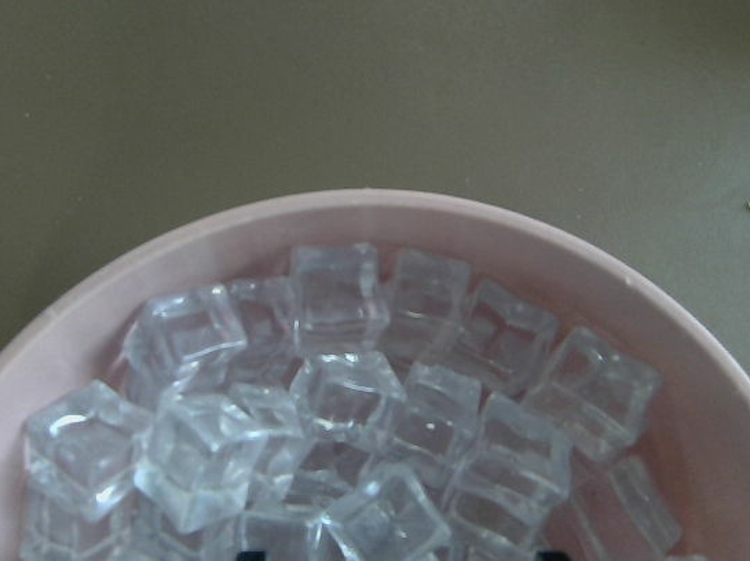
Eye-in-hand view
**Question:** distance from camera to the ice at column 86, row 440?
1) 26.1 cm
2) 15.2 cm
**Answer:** 2)

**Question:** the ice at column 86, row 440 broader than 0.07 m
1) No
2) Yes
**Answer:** 1)

